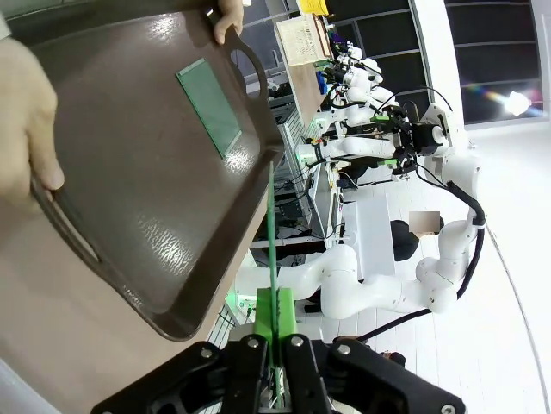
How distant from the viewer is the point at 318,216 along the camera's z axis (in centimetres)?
205.2

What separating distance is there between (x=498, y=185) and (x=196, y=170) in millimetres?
4296

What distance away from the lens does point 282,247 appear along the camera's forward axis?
8.031 ft

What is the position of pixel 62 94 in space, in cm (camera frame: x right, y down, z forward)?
(-17.9, -9.7, 20.3)

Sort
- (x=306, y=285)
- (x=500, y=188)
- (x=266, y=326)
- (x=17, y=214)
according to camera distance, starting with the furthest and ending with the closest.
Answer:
(x=500, y=188) → (x=306, y=285) → (x=17, y=214) → (x=266, y=326)

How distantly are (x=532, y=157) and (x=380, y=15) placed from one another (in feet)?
10.689

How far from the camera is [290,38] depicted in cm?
148.6

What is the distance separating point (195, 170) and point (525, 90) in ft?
19.784

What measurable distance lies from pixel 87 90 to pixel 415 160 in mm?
638

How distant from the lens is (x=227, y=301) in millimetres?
933

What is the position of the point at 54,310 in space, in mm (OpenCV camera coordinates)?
(-280, 125, 307)

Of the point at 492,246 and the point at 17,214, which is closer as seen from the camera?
the point at 17,214

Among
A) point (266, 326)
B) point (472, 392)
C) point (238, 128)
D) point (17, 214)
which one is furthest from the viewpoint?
point (472, 392)

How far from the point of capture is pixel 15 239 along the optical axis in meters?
0.271

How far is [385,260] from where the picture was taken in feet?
6.734

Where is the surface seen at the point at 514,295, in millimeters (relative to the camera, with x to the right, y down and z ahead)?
(2265, 806, 2265)

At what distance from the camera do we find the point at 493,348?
2.011m

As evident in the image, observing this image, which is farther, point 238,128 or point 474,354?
point 474,354

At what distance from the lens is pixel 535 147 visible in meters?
3.549

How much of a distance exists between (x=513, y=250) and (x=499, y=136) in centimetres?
247.3

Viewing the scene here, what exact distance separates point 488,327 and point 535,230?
4.532 feet

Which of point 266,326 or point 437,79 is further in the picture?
point 437,79

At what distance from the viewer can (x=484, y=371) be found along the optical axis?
75.48 inches
